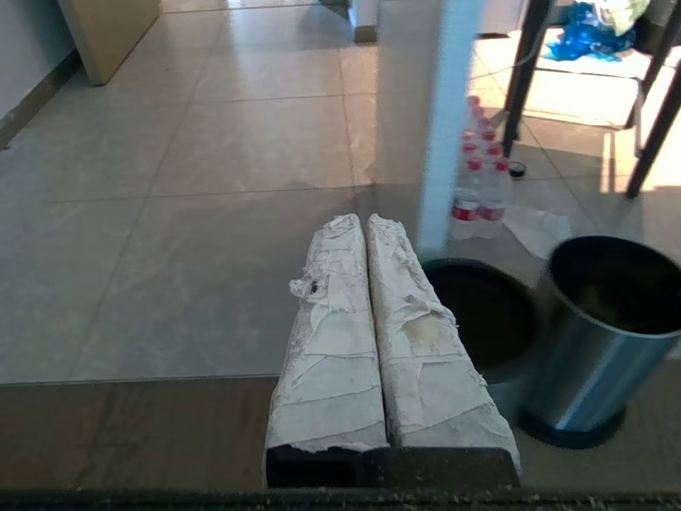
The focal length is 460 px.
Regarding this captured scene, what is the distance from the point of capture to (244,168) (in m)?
1.424

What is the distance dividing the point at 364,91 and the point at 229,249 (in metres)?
0.978

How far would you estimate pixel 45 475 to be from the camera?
2.493ft

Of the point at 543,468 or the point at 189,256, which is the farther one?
the point at 189,256

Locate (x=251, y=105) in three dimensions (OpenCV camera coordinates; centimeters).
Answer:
(-34.4, -57.6, 174.8)

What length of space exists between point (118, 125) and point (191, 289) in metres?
0.949

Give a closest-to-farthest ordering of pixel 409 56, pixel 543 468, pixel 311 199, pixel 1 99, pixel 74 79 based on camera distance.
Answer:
pixel 409 56 < pixel 543 468 < pixel 311 199 < pixel 1 99 < pixel 74 79

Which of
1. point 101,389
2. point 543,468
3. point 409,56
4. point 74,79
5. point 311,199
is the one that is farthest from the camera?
point 74,79

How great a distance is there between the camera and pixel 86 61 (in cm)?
184.0

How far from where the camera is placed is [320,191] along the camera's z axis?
1.327m

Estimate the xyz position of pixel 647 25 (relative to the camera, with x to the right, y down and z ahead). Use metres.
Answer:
(1.295, -0.971, 1.973)

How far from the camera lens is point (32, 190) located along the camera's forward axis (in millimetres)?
1365

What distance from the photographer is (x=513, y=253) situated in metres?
1.135

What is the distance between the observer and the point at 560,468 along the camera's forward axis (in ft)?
2.546

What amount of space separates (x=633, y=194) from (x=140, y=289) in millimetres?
1310

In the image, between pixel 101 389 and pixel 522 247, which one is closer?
pixel 101 389

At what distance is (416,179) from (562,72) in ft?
4.660

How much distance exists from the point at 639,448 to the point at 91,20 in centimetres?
223.8

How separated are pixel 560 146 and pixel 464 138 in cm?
53.2

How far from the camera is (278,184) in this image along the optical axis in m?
1.355

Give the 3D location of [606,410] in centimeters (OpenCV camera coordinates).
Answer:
(41.8, 24.4, 73.2)

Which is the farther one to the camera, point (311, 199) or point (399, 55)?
point (311, 199)

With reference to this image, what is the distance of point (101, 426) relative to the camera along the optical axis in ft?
2.694
